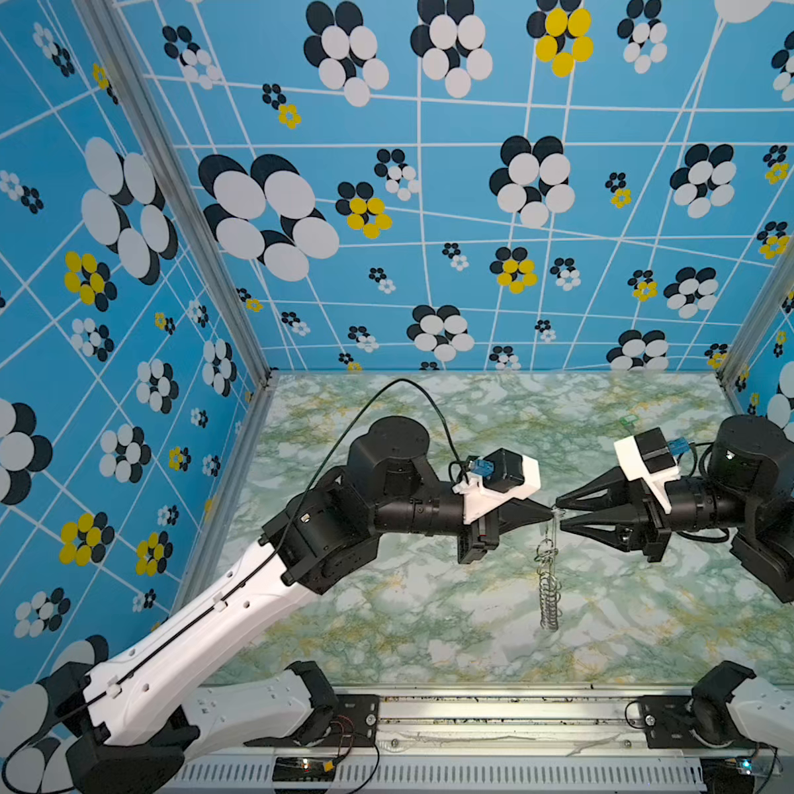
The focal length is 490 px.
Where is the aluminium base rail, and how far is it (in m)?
(573, 744), 0.733 m
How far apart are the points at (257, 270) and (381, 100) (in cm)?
43.8
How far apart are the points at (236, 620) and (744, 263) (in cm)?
110.3
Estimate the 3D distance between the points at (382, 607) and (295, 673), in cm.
22.6
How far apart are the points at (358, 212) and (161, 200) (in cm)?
34.5
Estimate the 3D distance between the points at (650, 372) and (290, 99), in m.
0.964
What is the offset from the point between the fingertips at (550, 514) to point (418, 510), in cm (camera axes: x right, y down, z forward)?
-14.0, -1.5, -5.6
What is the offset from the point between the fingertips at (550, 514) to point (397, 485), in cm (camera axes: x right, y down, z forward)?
-15.6, -4.5, -9.6
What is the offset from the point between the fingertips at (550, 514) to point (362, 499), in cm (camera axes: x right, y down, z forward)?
-18.6, -3.3, -10.2
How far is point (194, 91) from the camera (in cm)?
78.6
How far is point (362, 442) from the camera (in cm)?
43.2
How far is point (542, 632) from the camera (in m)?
0.835
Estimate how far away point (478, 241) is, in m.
0.999
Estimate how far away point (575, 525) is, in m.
0.518
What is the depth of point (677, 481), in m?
0.516
